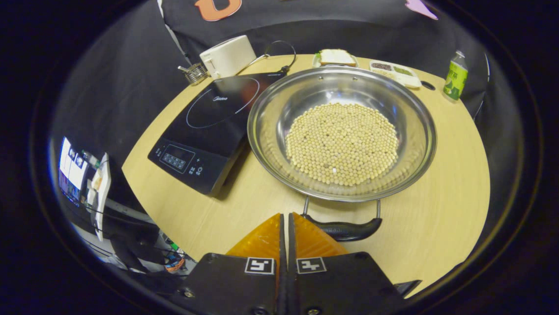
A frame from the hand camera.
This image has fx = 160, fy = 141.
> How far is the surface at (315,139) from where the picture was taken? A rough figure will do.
Looks like 25 cm.
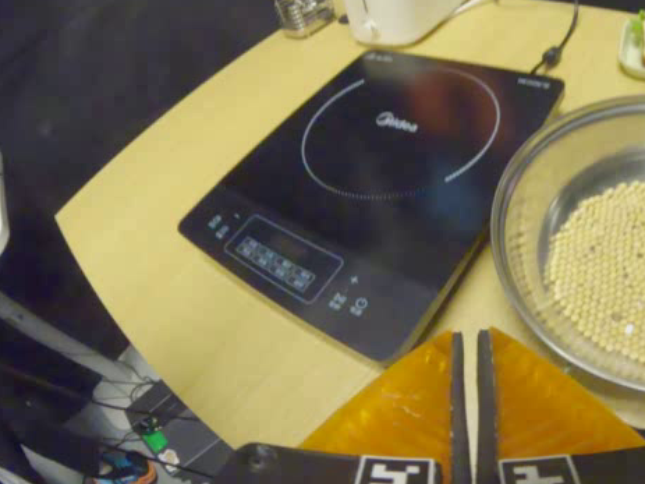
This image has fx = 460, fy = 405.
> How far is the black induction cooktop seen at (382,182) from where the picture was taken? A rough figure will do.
Looks like 37 cm.
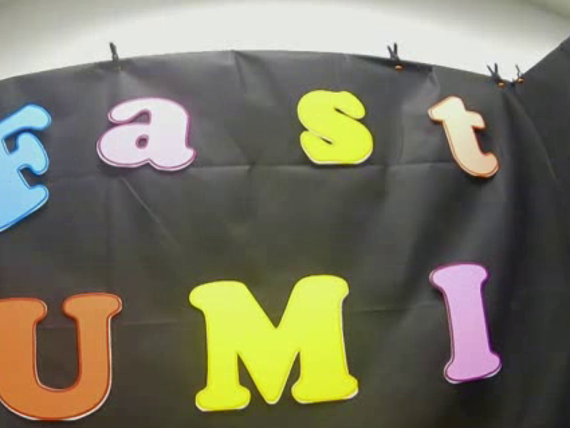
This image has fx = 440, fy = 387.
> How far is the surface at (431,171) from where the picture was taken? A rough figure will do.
Looks like 103 cm.
